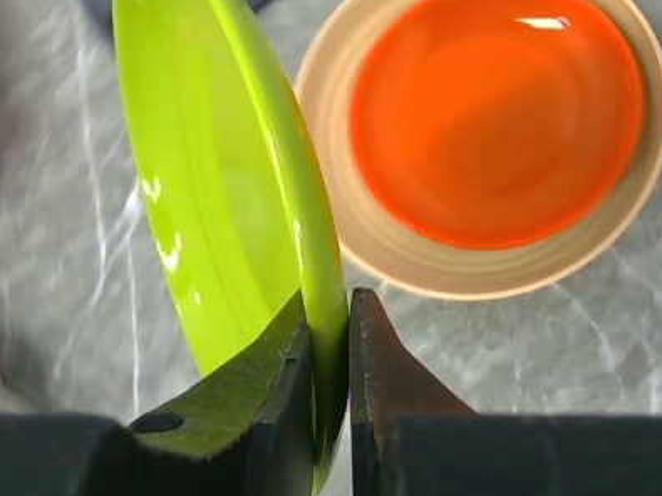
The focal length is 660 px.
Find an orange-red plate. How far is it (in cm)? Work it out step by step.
Location: (498, 108)
Edge pixels: (393, 215), (599, 9)
Apparent span = √((599 - 393)² + (215 - 9)²) = 291 px
True span ≈ 15.0 cm
Distance = focal length × true span / apparent span = 660 × 15.0 / 291 = 34.0 cm
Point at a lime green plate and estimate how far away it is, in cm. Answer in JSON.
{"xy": [230, 175], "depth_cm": 21.1}
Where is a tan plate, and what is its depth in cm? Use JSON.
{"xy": [389, 250], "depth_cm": 35.7}
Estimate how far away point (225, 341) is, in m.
0.223
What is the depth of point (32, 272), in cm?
44.0
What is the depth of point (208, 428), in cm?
7.2
